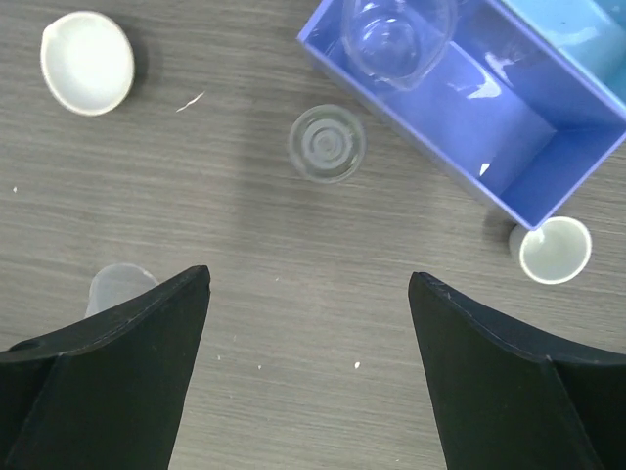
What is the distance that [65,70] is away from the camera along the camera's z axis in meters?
0.26

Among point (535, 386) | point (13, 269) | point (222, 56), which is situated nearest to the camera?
point (535, 386)

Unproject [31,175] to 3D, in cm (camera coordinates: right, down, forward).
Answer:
(-22.0, -4.6, 29.5)

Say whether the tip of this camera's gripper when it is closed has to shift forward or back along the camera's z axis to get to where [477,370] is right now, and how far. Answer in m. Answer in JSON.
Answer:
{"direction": "back", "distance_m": 0.061}

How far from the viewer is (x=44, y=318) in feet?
1.05

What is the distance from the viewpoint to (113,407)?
0.08 meters

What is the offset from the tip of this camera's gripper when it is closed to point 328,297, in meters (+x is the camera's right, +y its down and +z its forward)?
(0.014, 0.031, 0.152)

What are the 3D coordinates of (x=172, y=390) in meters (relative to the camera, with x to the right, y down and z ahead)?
(-0.043, 0.047, 0.114)

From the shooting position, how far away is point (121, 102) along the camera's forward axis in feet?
0.92

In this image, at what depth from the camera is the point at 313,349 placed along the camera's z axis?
0.31 meters

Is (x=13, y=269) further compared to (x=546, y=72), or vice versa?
(x=13, y=269)

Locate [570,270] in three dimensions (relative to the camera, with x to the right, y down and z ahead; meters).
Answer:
(0.169, 0.024, 0.251)

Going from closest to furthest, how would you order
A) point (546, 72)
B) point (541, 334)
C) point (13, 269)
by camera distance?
point (541, 334) < point (546, 72) < point (13, 269)

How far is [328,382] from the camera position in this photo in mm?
316

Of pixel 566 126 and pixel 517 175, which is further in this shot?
pixel 517 175

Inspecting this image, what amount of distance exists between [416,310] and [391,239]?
0.15m

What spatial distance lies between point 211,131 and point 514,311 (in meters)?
0.27

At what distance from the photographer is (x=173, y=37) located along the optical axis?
0.27 m

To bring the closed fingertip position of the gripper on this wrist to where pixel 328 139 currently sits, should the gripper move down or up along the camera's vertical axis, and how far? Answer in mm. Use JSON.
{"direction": "up", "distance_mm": 66}

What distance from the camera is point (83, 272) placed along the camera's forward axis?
0.31 metres

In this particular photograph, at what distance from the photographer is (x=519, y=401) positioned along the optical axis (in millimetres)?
71

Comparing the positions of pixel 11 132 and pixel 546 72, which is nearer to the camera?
pixel 546 72

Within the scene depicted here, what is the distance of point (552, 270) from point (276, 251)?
19.5 cm

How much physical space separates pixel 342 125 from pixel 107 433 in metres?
0.16

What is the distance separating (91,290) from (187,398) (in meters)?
0.12

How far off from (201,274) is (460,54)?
0.23 meters

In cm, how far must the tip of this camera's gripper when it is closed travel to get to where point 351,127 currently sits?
8.6
